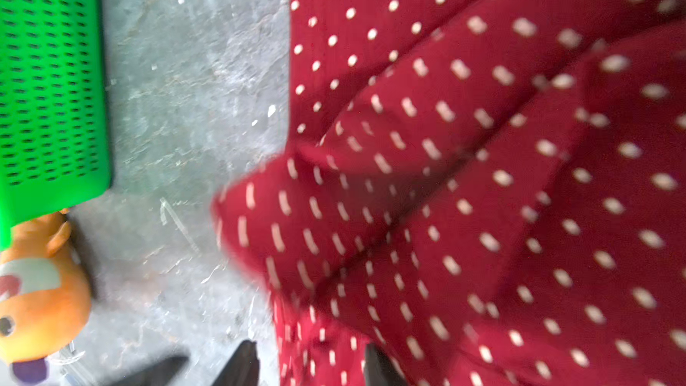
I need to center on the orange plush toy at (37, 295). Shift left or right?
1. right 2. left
2. left
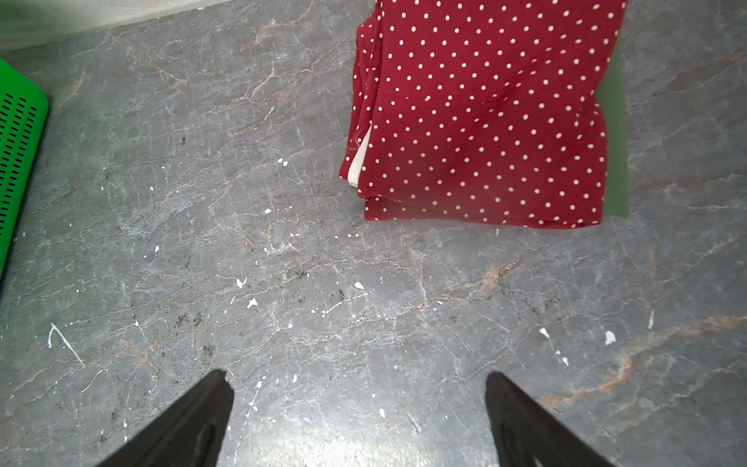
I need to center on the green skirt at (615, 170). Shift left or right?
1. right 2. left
1. right
